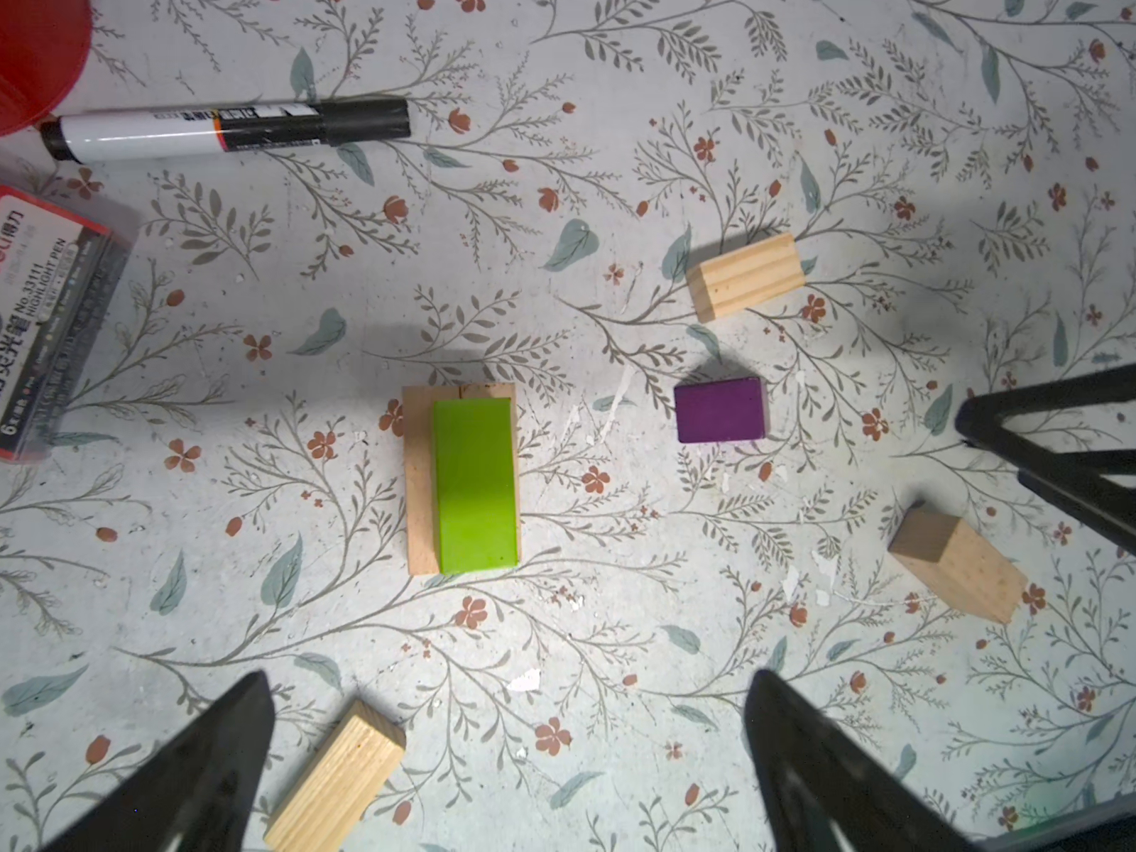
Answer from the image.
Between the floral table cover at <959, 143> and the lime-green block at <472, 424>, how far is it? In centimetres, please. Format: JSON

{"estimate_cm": 36.7}

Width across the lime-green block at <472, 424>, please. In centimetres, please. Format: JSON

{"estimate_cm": 2.9}

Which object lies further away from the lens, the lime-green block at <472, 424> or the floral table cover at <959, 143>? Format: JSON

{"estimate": "floral table cover"}

